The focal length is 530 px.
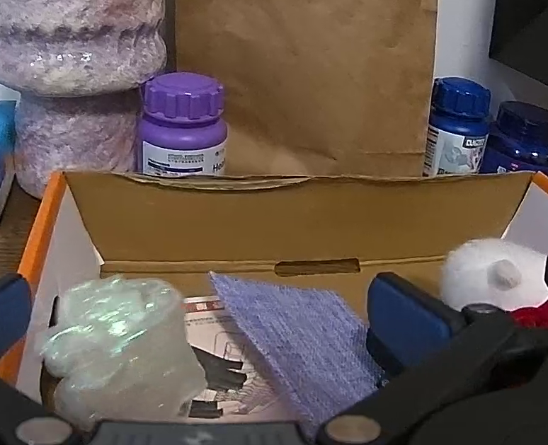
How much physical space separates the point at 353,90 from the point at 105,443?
1.139 ft

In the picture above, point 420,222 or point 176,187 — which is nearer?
point 176,187

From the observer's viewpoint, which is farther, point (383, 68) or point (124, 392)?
point (383, 68)

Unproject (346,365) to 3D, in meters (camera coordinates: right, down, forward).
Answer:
(0.036, 0.069, 0.246)

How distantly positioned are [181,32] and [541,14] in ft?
0.935

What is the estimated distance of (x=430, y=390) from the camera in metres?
0.075

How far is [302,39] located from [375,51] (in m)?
0.054

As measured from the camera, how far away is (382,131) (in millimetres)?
392

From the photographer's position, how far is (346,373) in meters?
0.241

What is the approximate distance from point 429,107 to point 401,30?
0.069 meters

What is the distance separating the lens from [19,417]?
0.204 ft

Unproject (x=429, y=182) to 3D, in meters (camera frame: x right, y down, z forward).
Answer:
(0.101, -0.023, 0.331)

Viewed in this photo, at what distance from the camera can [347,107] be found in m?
0.379

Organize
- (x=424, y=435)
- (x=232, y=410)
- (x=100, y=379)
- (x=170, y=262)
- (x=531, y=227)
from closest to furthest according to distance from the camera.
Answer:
1. (x=424, y=435)
2. (x=100, y=379)
3. (x=232, y=410)
4. (x=170, y=262)
5. (x=531, y=227)

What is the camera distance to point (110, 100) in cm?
34.6

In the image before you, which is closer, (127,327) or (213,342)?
(127,327)

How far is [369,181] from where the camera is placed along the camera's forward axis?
0.321 m

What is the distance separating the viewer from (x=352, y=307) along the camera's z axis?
0.317m

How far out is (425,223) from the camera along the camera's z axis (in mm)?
349

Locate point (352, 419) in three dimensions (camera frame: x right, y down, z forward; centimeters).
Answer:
(1.1, 2.7, 6.8)

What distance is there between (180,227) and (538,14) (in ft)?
1.038

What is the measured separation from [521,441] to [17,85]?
1.123 feet

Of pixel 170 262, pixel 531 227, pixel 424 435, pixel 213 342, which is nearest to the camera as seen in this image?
pixel 424 435
